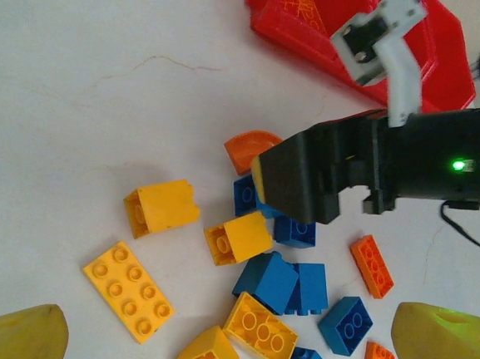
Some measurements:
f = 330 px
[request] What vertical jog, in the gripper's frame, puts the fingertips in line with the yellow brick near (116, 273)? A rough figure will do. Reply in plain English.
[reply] The up/down move of the end effector in its own frame that lines it up with the yellow brick near (116, 273) is 7 centimetres down.
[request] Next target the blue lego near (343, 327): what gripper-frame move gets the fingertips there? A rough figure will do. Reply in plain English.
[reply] Relative to the gripper's fingertips, the blue lego near (343, 327) is positioned 11 centimetres right, 16 centimetres down and 15 centimetres forward.
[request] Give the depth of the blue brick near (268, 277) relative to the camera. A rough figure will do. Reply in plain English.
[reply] The blue brick near (268, 277) has a depth from the camera of 25 centimetres.
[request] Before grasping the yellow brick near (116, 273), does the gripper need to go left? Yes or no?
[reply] yes
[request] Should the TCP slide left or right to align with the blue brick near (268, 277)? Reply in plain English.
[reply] Compared with the jaws, the blue brick near (268, 277) is off to the right.
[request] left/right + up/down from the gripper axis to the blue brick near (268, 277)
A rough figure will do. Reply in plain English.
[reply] Aligning the claw with the blue brick near (268, 277) in gripper coordinates takes 3 centimetres right and 9 centimetres down.
